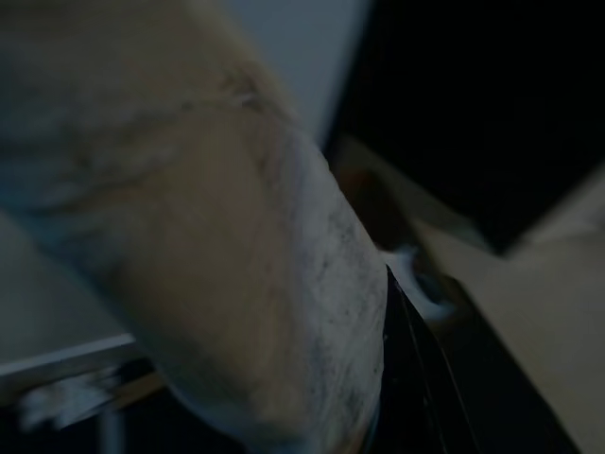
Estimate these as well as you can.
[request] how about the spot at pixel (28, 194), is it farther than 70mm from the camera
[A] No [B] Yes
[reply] [A] No
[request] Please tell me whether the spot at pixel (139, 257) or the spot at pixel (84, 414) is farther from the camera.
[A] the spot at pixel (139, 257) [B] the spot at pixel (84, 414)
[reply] [B] the spot at pixel (84, 414)
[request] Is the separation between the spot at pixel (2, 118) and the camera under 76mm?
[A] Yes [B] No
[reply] [A] Yes
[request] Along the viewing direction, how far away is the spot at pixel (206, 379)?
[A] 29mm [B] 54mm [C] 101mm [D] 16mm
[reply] [B] 54mm
